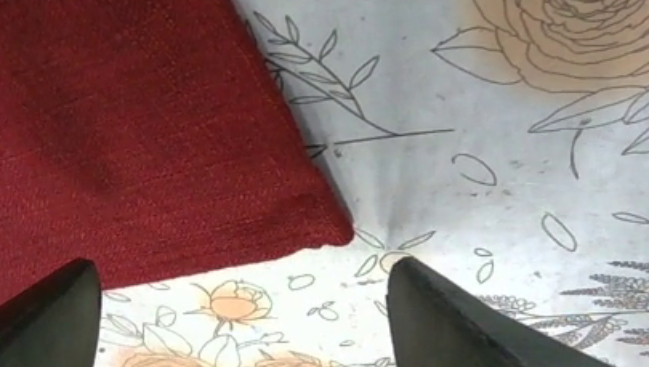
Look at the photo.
Question: So how far away from us is pixel column 459, row 185 in this picture? A rough figure will do.
Answer: Approx. 6 inches.

Question: How much distance separates the camera from pixel column 199, row 98? A rough figure will do.
Answer: Approx. 5 inches.

Question: How far off is pixel column 72, row 306 from whoever took this picture? A rough figure will do.
Answer: Approx. 5 inches.

Question: Pixel column 226, row 266 is further than pixel column 441, row 47 by how much? A rough figure will do.
Answer: Approx. 2 inches.

Question: depth from camera for pixel column 617, row 334
A rough figure will do.
Answer: Approx. 7 inches.

Question: Does pixel column 430, row 26 fall at a range of less than 8 inches from the camera? Return a boolean.
Answer: True

